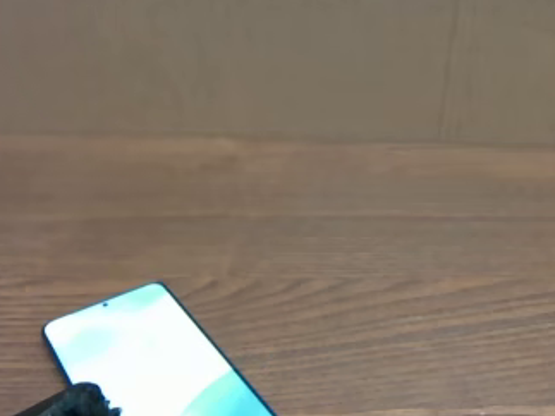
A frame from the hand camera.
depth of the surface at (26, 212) Around 0.499 meters.
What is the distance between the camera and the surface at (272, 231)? Around 0.465 meters.
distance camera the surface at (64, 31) Around 0.596 meters.
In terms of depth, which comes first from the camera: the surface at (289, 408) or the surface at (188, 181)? The surface at (289, 408).
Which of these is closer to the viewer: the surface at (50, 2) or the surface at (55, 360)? The surface at (55, 360).
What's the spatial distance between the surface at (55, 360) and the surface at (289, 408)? Around 0.136 meters.
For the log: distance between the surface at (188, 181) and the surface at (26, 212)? Around 0.131 meters.
